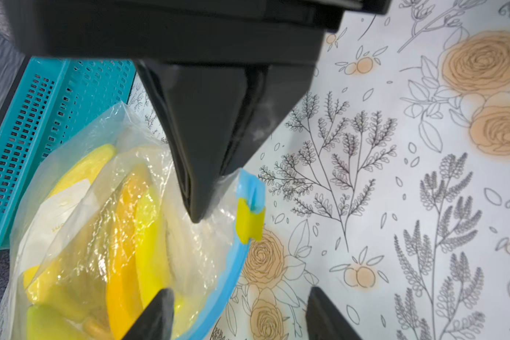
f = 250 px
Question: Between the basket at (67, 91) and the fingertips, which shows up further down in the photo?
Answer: the fingertips

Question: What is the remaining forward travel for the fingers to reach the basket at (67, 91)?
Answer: approximately 0.257 metres

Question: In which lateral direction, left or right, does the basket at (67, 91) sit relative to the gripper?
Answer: left

